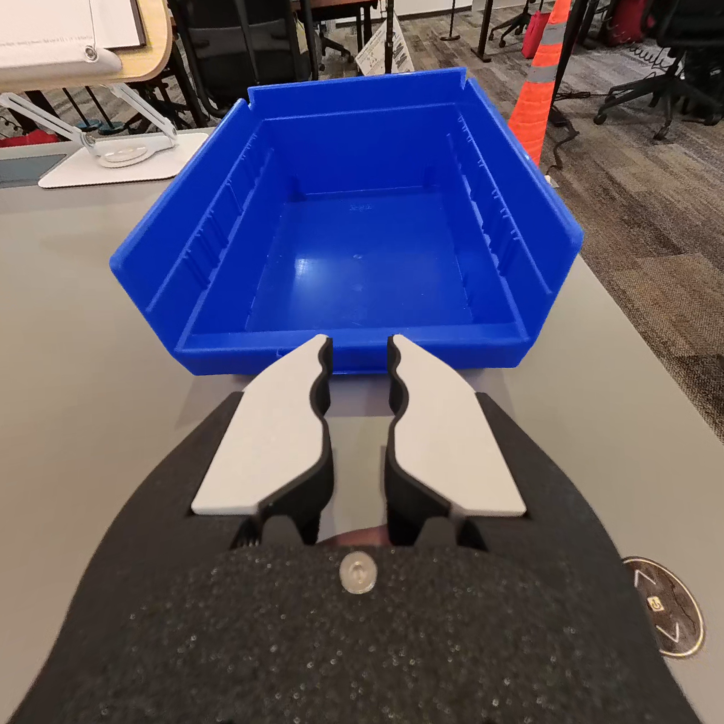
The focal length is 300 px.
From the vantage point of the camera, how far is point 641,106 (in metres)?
2.135

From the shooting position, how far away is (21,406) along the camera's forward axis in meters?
0.222

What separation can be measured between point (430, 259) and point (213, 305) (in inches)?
7.51

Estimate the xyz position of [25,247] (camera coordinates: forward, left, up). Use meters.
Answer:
(0.353, 0.390, 0.132)

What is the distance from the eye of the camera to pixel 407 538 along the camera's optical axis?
155 millimetres

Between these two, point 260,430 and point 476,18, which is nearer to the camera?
point 260,430

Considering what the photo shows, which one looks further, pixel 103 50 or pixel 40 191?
pixel 40 191

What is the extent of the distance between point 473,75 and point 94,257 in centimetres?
388.9

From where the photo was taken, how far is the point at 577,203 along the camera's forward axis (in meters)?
1.521

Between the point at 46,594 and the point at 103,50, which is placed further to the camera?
the point at 103,50

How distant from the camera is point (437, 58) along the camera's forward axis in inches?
130.80

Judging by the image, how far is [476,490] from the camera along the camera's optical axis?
66 millimetres

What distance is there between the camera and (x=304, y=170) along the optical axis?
1.157 feet

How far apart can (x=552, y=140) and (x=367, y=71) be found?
4.052ft

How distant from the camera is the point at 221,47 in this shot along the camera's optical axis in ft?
4.146

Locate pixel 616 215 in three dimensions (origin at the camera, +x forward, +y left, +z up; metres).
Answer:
(1.440, -1.207, 0.693)

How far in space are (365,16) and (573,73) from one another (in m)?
2.127
